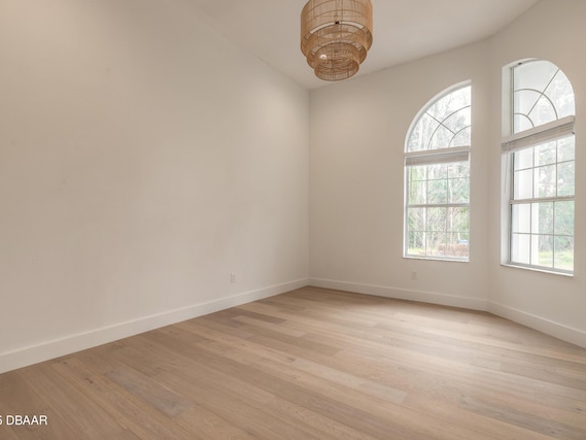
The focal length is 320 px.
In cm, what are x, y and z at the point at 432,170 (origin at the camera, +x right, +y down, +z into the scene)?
(195, -69, 453)

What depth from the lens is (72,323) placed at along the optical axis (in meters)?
2.72

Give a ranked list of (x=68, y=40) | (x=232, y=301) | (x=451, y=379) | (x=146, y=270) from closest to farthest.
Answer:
(x=451, y=379) → (x=68, y=40) → (x=146, y=270) → (x=232, y=301)

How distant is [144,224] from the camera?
10.6 feet

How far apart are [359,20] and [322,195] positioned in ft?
10.8

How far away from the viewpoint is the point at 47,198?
259 cm

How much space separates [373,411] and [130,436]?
1.32 meters

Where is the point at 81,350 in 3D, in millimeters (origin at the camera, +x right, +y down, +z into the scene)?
(-1781, 1103, 2738)

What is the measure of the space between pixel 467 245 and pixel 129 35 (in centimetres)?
453

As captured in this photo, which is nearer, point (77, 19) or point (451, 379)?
point (451, 379)

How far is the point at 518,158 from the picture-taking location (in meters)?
3.72

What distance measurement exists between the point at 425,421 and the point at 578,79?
3.23 meters

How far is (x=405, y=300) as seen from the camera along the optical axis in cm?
455

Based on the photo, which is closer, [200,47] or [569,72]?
[569,72]

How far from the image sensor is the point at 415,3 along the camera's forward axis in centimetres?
335

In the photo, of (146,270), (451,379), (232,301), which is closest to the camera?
(451,379)

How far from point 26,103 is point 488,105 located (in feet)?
15.5

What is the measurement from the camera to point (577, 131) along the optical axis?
2.93 meters

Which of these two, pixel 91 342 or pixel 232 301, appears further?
pixel 232 301

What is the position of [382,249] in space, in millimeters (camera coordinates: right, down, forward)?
(1335, 444, 4810)

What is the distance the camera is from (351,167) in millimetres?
5101

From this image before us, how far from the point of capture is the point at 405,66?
15.1 ft

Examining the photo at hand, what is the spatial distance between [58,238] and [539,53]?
4881mm
